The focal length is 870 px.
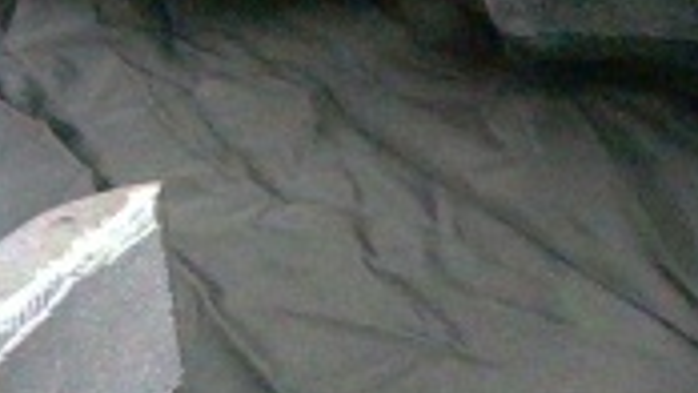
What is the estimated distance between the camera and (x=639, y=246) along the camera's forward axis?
0.657 feet

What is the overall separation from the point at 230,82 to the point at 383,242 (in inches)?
2.68

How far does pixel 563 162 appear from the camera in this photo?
0.221 m

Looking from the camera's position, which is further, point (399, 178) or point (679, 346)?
point (399, 178)

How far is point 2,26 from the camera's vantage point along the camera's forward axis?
25.1cm

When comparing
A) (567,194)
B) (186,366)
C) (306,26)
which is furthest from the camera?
(306,26)

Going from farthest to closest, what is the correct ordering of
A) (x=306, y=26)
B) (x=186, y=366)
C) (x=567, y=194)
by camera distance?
(x=306, y=26)
(x=567, y=194)
(x=186, y=366)

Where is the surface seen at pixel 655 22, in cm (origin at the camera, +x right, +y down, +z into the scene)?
(6.9, -3.9, 18.6)

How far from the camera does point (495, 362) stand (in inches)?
7.04

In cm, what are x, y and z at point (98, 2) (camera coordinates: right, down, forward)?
(-6.8, -5.5, 26.1)

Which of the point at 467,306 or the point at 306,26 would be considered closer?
the point at 467,306

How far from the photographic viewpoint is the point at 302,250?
201 millimetres

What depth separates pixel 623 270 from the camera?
0.195 metres

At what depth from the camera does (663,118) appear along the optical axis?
0.228 meters

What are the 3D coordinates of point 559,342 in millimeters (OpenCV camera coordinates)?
(45, 31, 182)

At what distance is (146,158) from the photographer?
0.720ft

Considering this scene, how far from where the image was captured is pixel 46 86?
237mm

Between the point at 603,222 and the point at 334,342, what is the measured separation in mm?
72

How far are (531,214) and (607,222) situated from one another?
0.74 inches

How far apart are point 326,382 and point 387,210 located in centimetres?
4.9

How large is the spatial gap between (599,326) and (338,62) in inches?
4.27

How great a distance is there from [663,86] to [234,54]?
12.1cm

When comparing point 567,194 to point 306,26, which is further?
point 306,26
